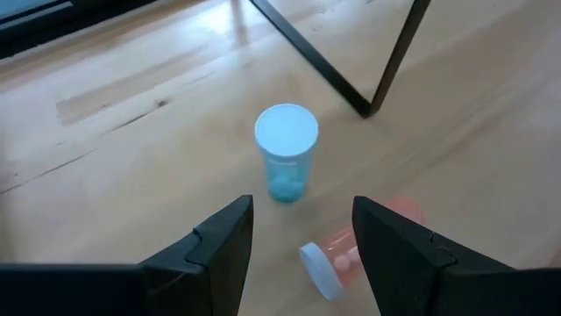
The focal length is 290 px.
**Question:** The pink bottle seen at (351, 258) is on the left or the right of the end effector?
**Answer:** right

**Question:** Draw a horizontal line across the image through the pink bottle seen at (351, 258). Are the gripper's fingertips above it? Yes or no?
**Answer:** Yes.

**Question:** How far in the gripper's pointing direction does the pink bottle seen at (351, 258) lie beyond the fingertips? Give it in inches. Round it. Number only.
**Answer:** 1

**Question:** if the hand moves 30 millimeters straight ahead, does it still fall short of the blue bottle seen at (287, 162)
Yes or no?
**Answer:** No.

